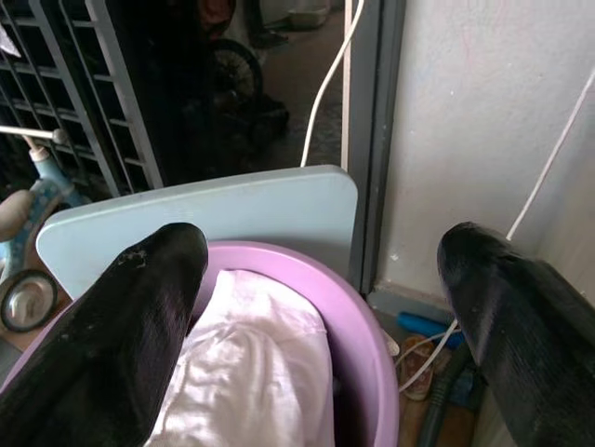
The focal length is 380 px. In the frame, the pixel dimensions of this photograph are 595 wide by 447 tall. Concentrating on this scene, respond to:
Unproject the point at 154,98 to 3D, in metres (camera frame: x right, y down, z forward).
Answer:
(-0.430, -0.357, 1.120)

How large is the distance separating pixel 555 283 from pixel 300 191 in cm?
37.9

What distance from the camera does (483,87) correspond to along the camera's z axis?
677mm

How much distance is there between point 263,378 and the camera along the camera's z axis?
335mm

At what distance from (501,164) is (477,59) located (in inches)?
8.21

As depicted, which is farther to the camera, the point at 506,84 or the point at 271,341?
the point at 506,84

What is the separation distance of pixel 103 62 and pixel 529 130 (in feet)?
3.473

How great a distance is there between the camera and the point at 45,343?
0.198 feet

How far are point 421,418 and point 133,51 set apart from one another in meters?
1.156

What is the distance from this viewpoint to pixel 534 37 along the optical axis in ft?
1.976

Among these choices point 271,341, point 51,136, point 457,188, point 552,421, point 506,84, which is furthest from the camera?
point 51,136

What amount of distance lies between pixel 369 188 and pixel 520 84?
34.2 centimetres

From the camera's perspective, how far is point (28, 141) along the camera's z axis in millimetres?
1146

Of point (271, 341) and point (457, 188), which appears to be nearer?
point (271, 341)

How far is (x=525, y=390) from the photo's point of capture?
0.068m

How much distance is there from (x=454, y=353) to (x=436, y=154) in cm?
49.1

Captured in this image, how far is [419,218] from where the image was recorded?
2.932 ft

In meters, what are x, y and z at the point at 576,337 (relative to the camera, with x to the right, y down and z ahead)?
(0.043, 0.018, 0.059)

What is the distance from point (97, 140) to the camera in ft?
3.862

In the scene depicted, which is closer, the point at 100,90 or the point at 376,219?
the point at 376,219

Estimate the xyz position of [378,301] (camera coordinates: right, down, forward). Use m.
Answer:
(0.215, 0.224, 1.056)

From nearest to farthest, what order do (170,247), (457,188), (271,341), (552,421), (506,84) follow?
(552,421), (170,247), (271,341), (506,84), (457,188)

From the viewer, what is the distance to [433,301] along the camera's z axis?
992 millimetres
